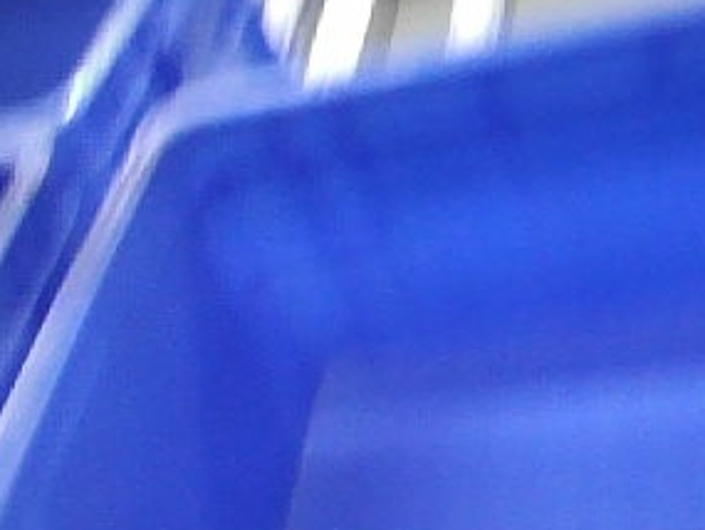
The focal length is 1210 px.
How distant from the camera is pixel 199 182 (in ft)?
1.730

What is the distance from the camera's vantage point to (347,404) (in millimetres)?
583

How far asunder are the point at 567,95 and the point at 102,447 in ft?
0.738

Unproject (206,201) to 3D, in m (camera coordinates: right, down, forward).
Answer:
(-0.061, -0.026, 0.531)

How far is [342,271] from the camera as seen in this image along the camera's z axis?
1.845 ft

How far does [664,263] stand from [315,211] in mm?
157

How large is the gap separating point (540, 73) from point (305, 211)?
12.3 centimetres

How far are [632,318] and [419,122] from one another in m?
0.142

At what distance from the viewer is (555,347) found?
567mm

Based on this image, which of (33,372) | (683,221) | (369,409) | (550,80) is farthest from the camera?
(369,409)

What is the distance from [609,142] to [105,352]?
0.218 metres

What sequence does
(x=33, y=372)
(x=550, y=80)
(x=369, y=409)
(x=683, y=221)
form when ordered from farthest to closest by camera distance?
1. (x=369, y=409)
2. (x=683, y=221)
3. (x=550, y=80)
4. (x=33, y=372)

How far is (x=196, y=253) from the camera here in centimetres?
51.7

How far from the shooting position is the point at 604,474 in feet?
1.642

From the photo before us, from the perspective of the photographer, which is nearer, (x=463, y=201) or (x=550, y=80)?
(x=550, y=80)

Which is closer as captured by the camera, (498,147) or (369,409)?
(498,147)

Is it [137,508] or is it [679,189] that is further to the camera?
[679,189]

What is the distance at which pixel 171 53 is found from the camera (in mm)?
656

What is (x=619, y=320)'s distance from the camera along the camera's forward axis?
560 mm

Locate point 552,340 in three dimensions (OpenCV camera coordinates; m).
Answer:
(0.095, 0.036, 0.570)

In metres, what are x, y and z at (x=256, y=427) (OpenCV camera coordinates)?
(-0.042, 0.070, 0.533)

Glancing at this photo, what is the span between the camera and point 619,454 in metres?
0.506

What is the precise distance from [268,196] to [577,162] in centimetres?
13.5
